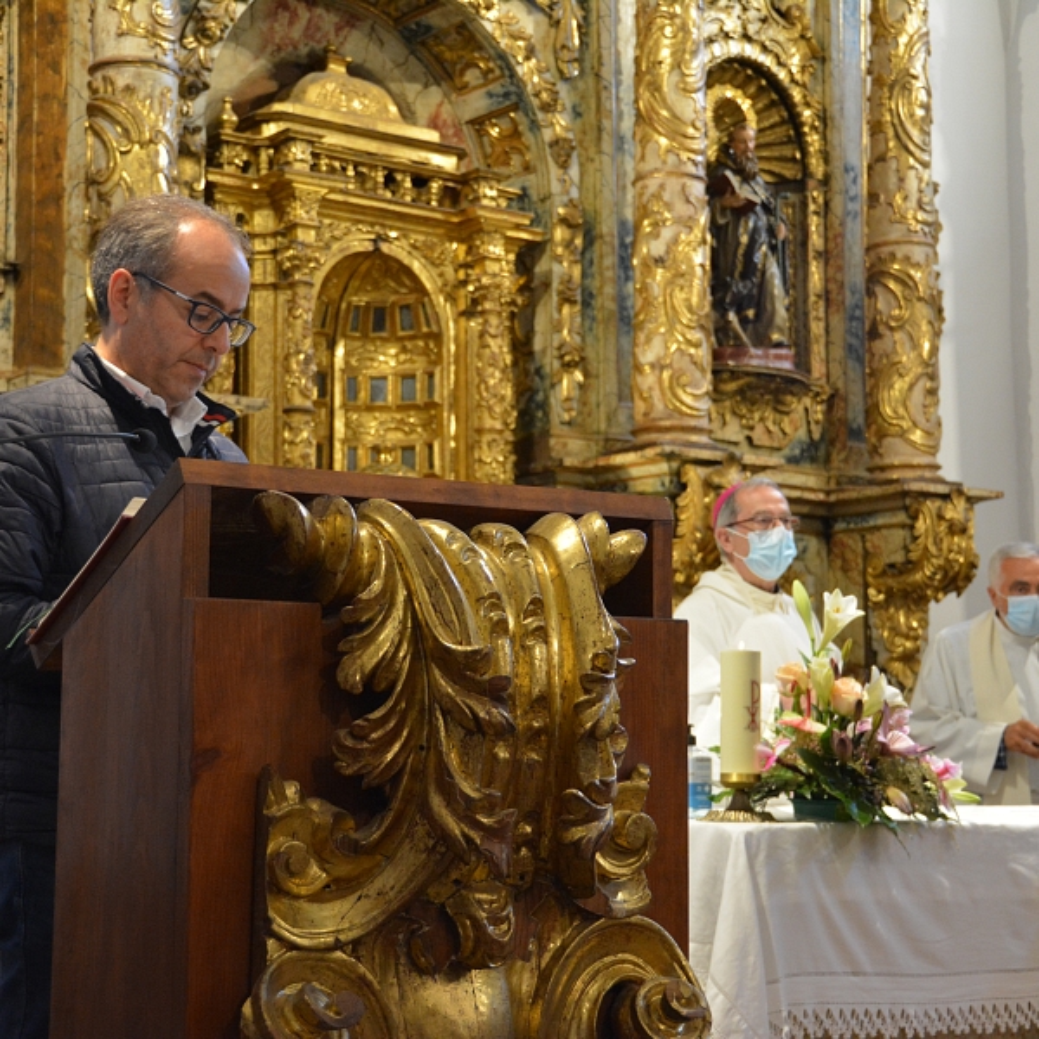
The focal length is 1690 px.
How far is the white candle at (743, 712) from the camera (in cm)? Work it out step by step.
Edges: (740, 650), (740, 775)
Physical span ≈ 27.3 cm
Span in the image = 775 - 650 = 125 px
Depth = focal length * physical span / span in the image = 1690 * 27.3 / 125 = 369.1 cm
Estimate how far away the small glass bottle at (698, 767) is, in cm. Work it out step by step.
Edges: (691, 727), (691, 817)
Physical span ≈ 20.7 cm
Span in the image = 817 - 727 = 90 px
Depth = focal length * physical span / span in the image = 1690 * 20.7 / 90 = 388.7 cm
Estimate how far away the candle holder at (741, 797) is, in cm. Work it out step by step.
Edges: (703, 817), (773, 817)
Physical span ≈ 15.3 cm
Span in the image = 773 - 703 = 70 px
Depth = focal length * physical span / span in the image = 1690 * 15.3 / 70 = 369.4 cm
